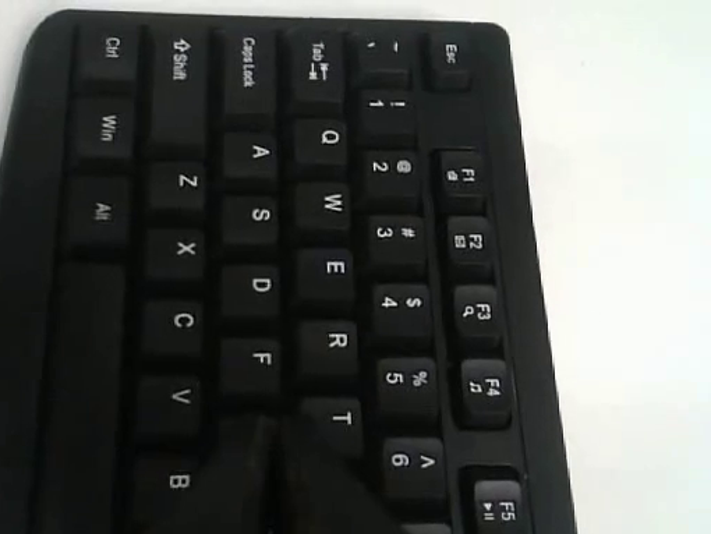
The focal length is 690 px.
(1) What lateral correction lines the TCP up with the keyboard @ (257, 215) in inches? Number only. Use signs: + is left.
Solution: 0.1
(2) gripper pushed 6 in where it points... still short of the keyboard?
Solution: Nope
